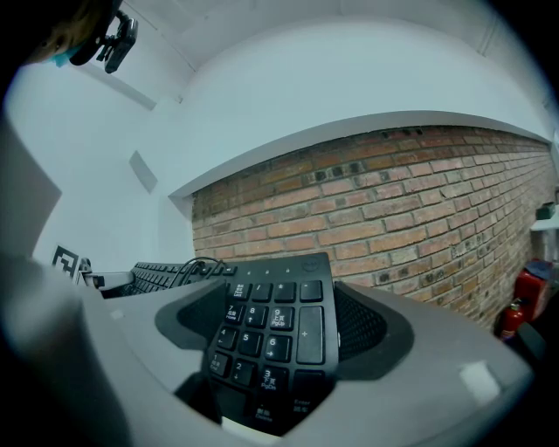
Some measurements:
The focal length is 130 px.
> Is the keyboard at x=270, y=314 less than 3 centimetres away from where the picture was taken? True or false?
False.
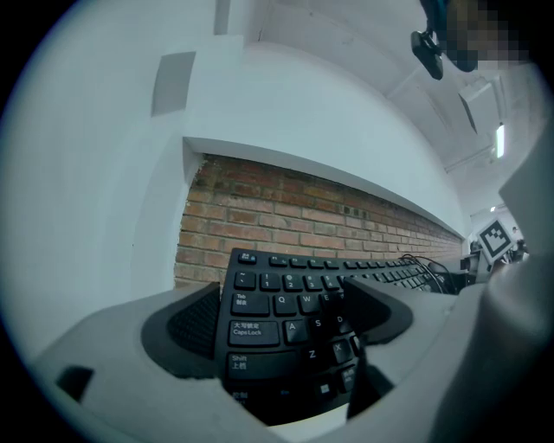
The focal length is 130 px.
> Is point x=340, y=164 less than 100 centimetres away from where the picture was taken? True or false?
True.
